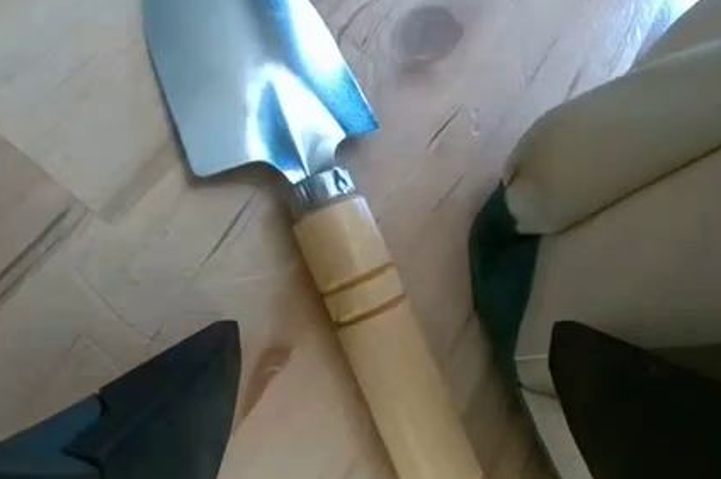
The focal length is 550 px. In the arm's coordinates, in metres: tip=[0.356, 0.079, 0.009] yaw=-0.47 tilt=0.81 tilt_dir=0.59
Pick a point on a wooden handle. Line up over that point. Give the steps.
Wooden handle: pixel (386, 386)
Spot straight below the gripper: (392, 342)
Offset right in the picture ~ 0.000 m
Offset up in the picture ~ -0.009 m
Picture right, in the arm's axes = (cos(yaw), sin(yaw)) = (cos(-0.47), sin(-0.47)) = (0.892, -0.453)
Picture up, in the arm's axes = (-sin(yaw), cos(yaw)) = (0.453, 0.892)
Move = offset right * picture right + offset up * picture up = 0.000 * (0.892, -0.453) + (-0.009) * (0.453, 0.892) = (-0.004, -0.008) m
Goal = tip + move = (0.356, 0.079) + (-0.004, -0.008) = (0.352, 0.071) m
Length of the move = sqrt((-0.004)**2 + (-0.008)**2) = 0.009 m
Lined up already (within 0.02 m)? 0.009 < 0.02, so yes
